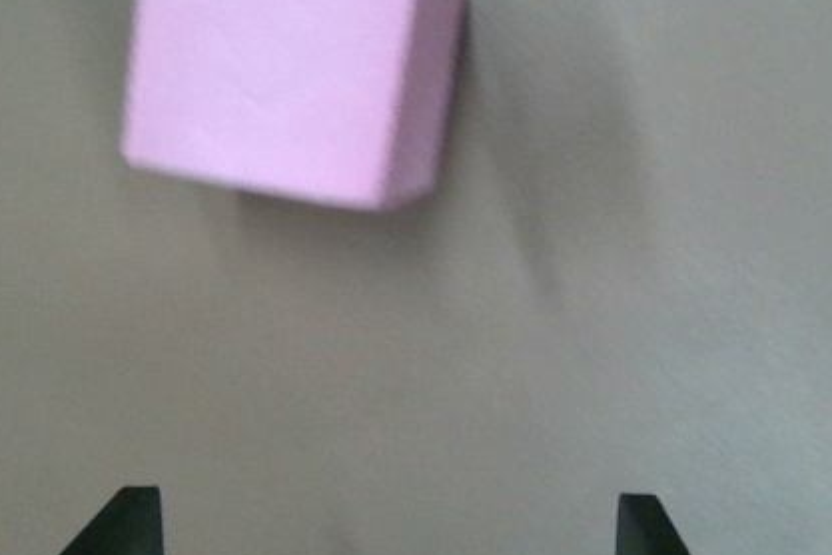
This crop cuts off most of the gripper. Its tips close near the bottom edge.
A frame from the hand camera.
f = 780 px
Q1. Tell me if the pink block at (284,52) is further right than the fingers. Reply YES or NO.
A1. NO

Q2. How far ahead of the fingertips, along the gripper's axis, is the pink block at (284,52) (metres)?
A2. About 0.017 metres along the axis.

